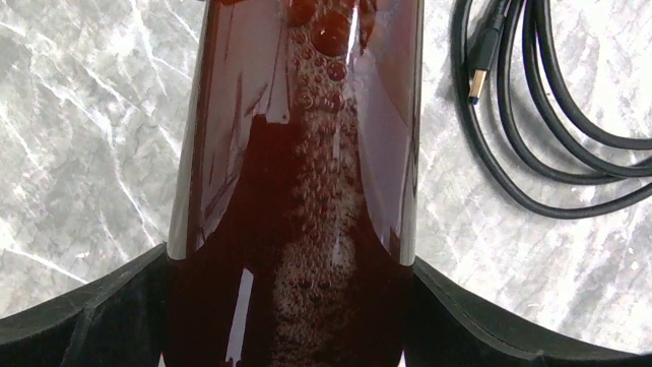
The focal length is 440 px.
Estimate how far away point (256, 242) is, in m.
0.091
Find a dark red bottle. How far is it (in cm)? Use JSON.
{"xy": [291, 238], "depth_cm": 9.0}
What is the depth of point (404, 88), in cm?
9.3
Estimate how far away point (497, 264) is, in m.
0.231
